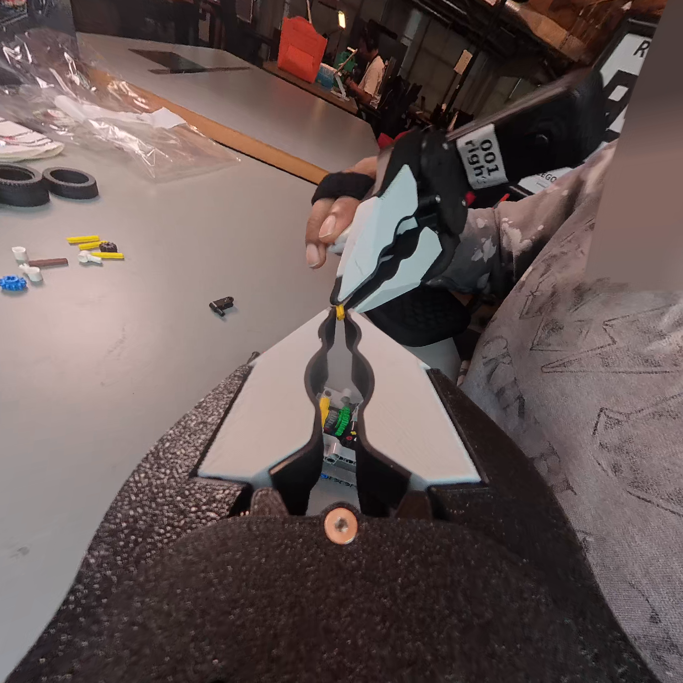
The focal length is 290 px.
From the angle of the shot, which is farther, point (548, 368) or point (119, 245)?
point (119, 245)

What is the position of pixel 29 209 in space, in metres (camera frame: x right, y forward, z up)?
(-0.299, 0.275, 0.126)

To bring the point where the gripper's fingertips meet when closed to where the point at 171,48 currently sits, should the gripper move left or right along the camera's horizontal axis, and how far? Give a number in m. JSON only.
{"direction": "left", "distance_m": 0.520}

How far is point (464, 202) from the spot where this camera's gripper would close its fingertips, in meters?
0.156

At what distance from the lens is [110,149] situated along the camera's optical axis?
402 millimetres

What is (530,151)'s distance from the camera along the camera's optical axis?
18.0cm

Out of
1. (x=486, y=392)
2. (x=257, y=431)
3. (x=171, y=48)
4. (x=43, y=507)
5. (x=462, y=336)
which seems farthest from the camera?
(x=171, y=48)

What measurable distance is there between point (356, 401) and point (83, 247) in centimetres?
28.8

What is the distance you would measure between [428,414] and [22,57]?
0.645 m

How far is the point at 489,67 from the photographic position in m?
4.591

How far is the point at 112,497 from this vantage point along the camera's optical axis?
0.156 m

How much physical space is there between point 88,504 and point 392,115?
3.541 m

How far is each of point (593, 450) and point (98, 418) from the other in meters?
0.312

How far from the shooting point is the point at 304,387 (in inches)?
3.46

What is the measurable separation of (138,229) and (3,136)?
19.0 cm

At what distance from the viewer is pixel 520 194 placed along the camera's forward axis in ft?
2.207

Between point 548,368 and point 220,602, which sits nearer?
point 220,602

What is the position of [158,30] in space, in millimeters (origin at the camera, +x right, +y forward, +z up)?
(-1825, 2852, 3100)

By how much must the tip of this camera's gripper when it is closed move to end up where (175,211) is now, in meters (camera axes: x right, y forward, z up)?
(-0.209, 0.208, 0.149)

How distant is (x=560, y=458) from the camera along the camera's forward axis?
7.77 inches

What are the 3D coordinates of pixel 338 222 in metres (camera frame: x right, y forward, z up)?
(-0.002, 0.184, 0.077)

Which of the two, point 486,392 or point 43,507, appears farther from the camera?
point 486,392

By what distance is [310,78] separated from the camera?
2.198m

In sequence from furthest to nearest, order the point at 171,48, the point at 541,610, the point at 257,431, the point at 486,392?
the point at 171,48, the point at 486,392, the point at 257,431, the point at 541,610

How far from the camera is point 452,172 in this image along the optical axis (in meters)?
0.213

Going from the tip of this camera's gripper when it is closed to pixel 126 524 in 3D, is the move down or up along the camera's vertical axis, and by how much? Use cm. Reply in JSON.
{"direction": "down", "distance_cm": 5.0}

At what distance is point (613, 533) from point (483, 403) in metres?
0.126
